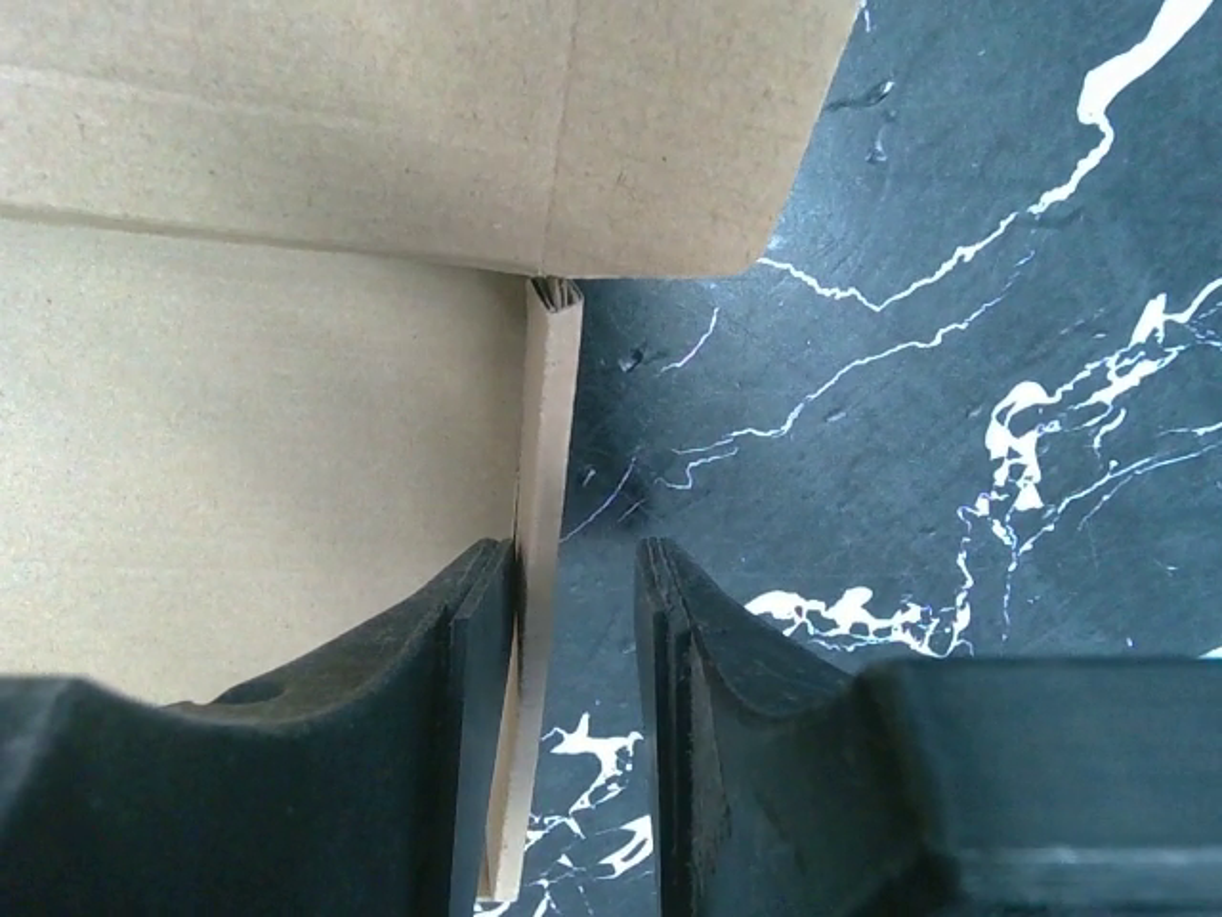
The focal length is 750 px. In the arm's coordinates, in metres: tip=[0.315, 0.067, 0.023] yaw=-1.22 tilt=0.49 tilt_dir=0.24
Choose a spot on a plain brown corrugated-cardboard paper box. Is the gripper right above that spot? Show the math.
Plain brown corrugated-cardboard paper box: pixel (270, 411)
Going straight down, the gripper lands at: (569, 526)
Error right in the image ≈ -0.055 m
Error up in the image ≈ 0.028 m
Image right, in the arm's axes = (cos(yaw), sin(yaw)) = (cos(-1.22), sin(-1.22)) = (0.344, -0.939)
Image up, in the arm's axes = (-sin(yaw), cos(yaw)) = (0.939, 0.344)
Move = error right × image right + error up × image up = -0.055 × (0.344, -0.939) + 0.028 × (0.939, 0.344) = (0.007, 0.061) m
New position = tip + move = (0.315, 0.067) + (0.007, 0.061) = (0.322, 0.128) m
Distance to move = √(0.007² + 0.061²) = 0.061 m
Lined up (within 0.02 m)? 0.061 ≥ 0.02, so no
